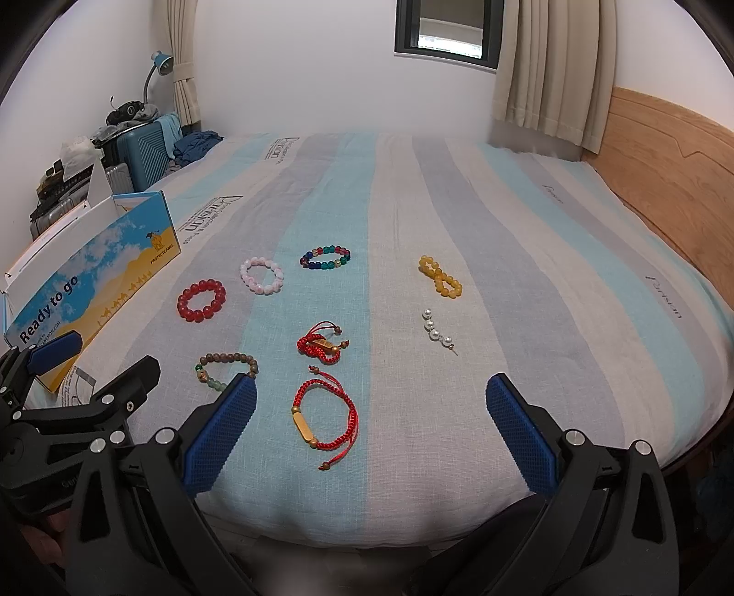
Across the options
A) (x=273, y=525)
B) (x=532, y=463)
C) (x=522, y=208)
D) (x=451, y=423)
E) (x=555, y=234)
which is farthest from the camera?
(x=522, y=208)

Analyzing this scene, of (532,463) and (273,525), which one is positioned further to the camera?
(273,525)

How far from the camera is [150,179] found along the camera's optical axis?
0.826 meters

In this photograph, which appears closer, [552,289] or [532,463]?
[532,463]

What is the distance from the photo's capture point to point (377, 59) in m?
0.908

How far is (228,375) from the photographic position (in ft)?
0.840

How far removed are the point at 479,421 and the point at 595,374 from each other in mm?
185

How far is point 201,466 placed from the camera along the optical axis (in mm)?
58

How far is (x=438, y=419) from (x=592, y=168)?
4.944 feet

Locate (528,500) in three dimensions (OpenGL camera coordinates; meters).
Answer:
(0.131, -0.170, -0.167)

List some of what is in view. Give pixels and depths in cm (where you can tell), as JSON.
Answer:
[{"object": "pearl string", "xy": [436, 334]}, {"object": "red cord bracelet", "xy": [325, 420]}, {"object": "bed", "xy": [528, 220], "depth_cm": 59.9}]

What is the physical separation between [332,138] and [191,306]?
3.253ft

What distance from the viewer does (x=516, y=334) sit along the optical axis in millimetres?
316

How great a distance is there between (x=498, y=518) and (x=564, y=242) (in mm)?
577

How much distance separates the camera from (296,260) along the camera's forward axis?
410 mm

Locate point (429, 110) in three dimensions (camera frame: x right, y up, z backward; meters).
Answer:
(0.252, 0.863, -1.068)

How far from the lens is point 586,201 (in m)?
0.789

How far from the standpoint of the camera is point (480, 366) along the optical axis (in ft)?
0.923
